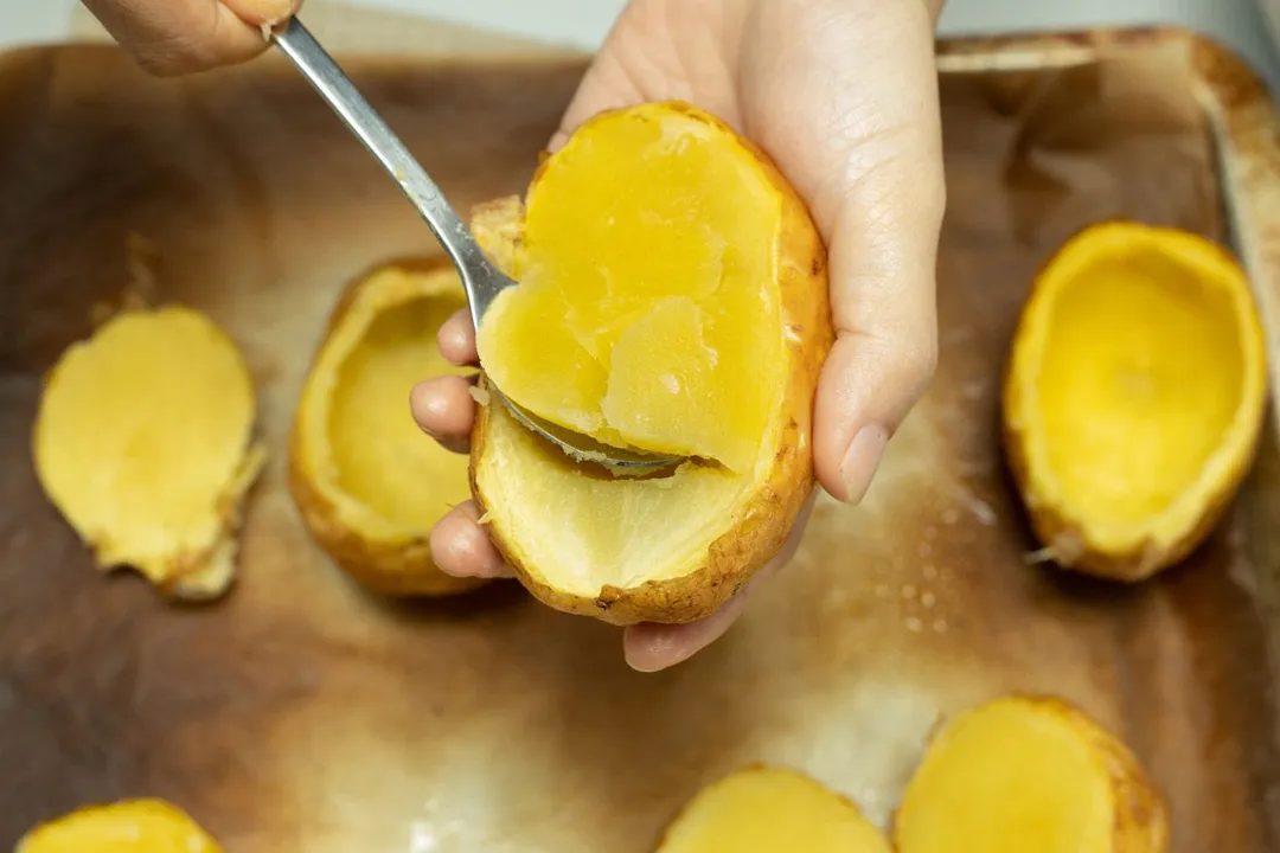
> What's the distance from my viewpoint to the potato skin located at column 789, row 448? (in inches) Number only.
12.5
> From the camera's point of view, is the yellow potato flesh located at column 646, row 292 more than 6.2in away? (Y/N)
Y
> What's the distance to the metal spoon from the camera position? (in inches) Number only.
13.6
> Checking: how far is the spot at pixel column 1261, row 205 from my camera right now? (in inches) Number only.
17.3
